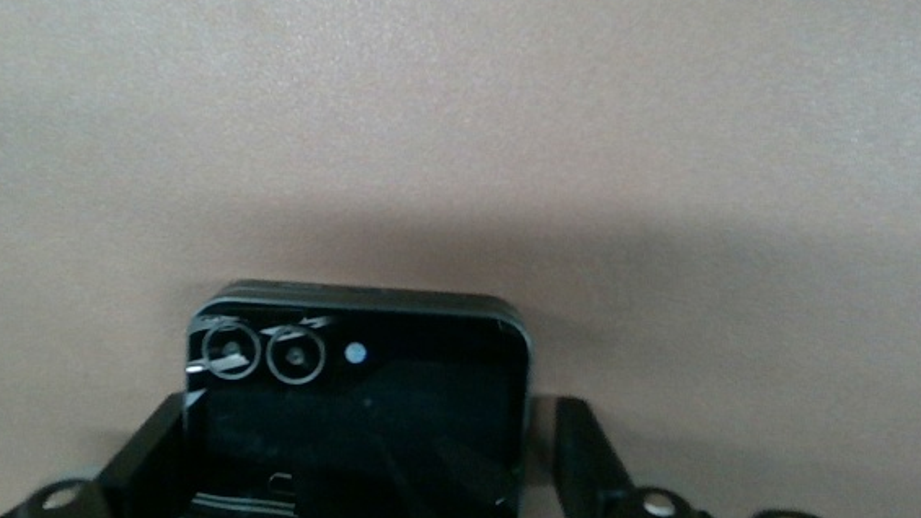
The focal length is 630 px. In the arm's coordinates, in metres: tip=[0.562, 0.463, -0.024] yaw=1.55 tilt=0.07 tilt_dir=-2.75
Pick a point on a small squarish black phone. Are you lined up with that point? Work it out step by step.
Small squarish black phone: pixel (364, 430)
Spot straight below the gripper: (383, 416)
Offset right in the image ≈ 0.000 m
Offset up in the image ≈ 0.013 m (measured parallel to the ground, though from here the point appears below the landing spot)
Image right, in the arm's axes = (cos(yaw), sin(yaw)) = (cos(1.55), sin(1.55)) = (0.021, 1.000)
Image up, in the arm's axes = (-sin(yaw), cos(yaw)) = (-1.000, 0.021)
Move = offset right × image right + offset up × image up = 0.000 × (0.021, 1.000) + 0.013 × (-1.000, 0.021) = (-0.013, 0.000) m
New position = tip + move = (0.562, 0.463) + (-0.013, 0.000) = (0.549, 0.463) m
Length of the move = √((-0.013)² + 0.000²) = 0.013 m
Lined up (within 0.02 m)? 0.013 < 0.02, so yes
